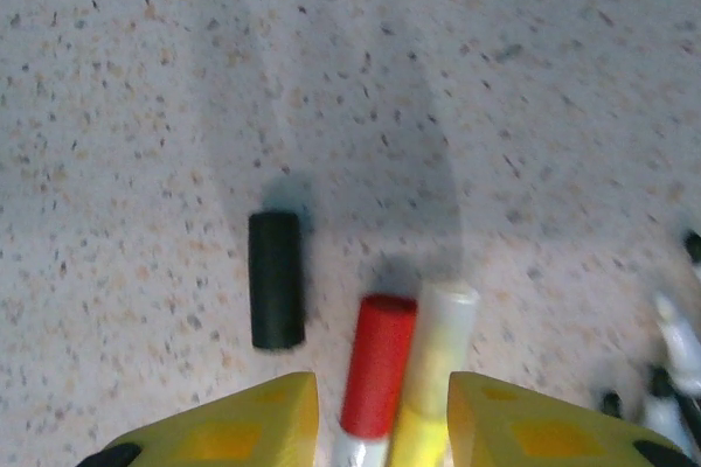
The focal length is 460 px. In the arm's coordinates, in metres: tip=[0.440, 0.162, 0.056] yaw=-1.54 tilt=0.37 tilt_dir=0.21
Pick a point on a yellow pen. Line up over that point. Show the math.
Yellow pen: pixel (448, 305)
Going straight down, the gripper lands at: (389, 345)
Gap right in the image ≈ 0.015 m
Gap up in the image ≈ 0.011 m
Image right, in the arm's axes = (cos(yaw), sin(yaw)) = (cos(-1.54), sin(-1.54)) = (0.031, -1.000)
Image up, in the arm's axes = (-sin(yaw), cos(yaw)) = (1.000, 0.031)
Move = gap right × image right + gap up × image up = 0.015 × (0.031, -1.000) + 0.011 × (1.000, 0.031) = (0.011, -0.015) m
Target = tip + move = (0.440, 0.162) + (0.011, -0.015) = (0.451, 0.147) m
Length of the move = √(0.011² + (-0.015)²) = 0.019 m
Lined up to begin with (within 0.02 m)? 0.019 < 0.02, so yes
